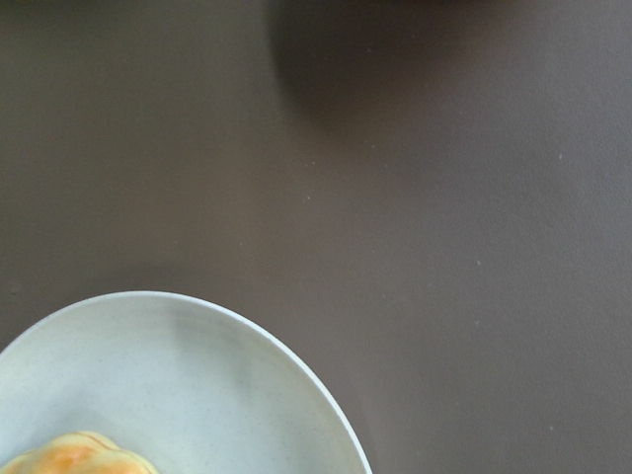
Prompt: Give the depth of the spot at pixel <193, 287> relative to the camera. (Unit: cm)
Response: 22

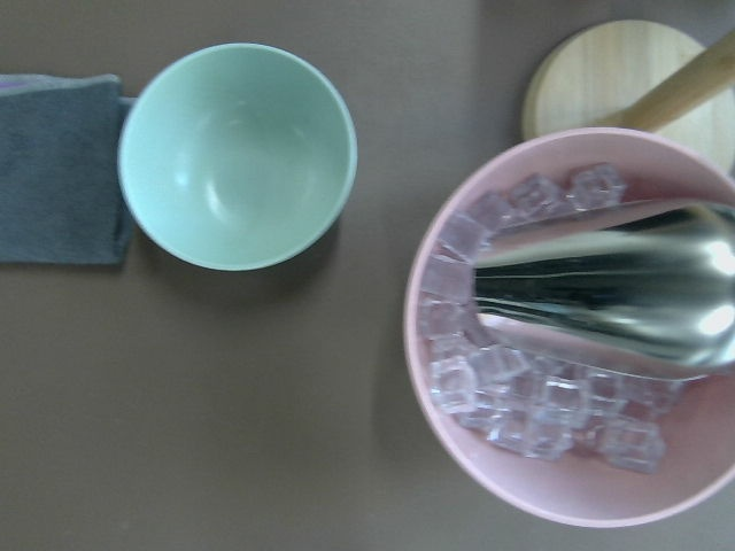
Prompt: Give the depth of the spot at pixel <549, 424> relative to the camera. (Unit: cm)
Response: 31

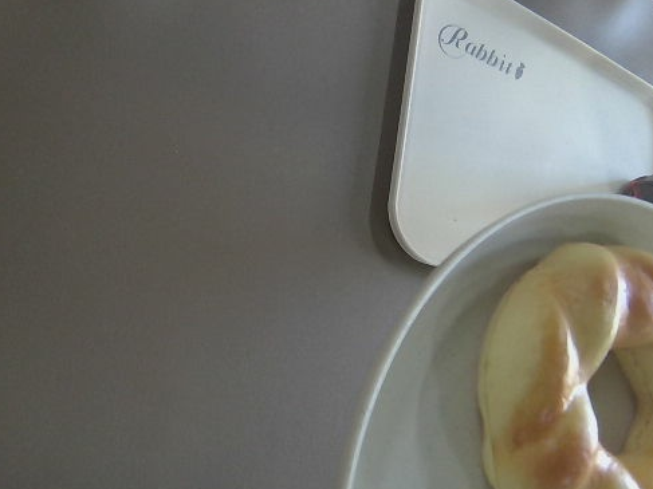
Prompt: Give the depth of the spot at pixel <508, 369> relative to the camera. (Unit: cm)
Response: 19

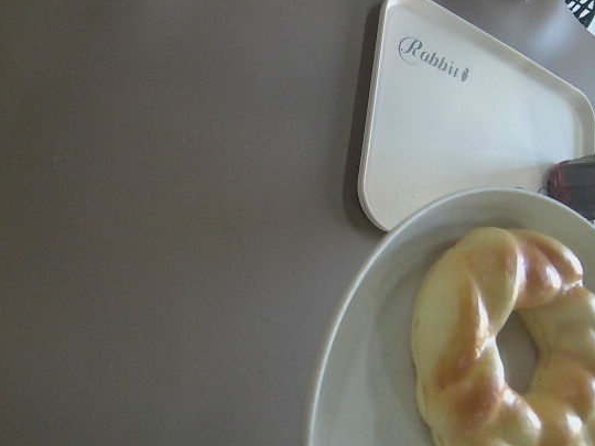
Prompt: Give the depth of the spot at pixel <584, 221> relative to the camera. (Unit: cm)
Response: 23

